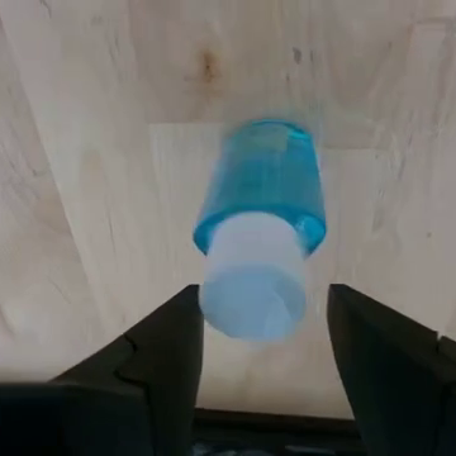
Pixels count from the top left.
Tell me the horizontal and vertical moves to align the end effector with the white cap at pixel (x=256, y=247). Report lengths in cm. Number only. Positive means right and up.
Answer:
[-0.4, +2.1]
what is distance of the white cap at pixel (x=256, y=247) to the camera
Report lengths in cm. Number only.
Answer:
8.9
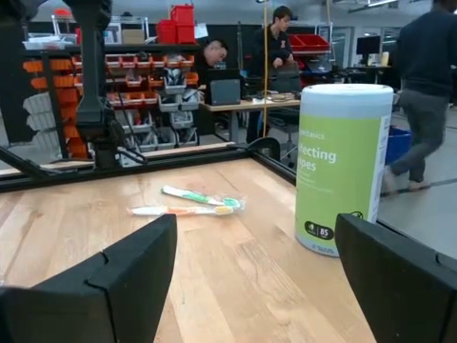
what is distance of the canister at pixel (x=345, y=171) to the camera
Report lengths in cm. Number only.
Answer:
36.1
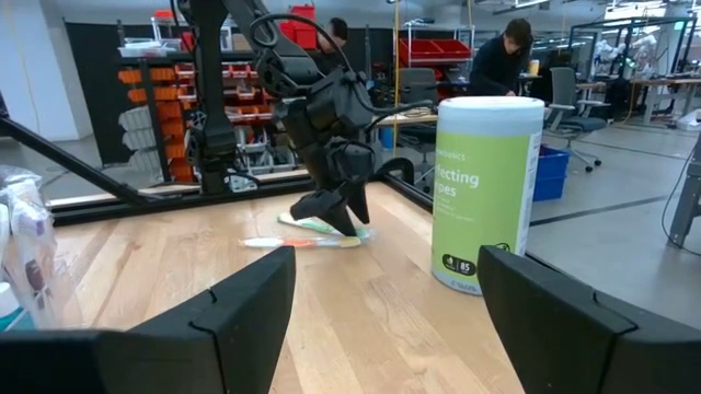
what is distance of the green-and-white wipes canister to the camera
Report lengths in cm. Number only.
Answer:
35.9
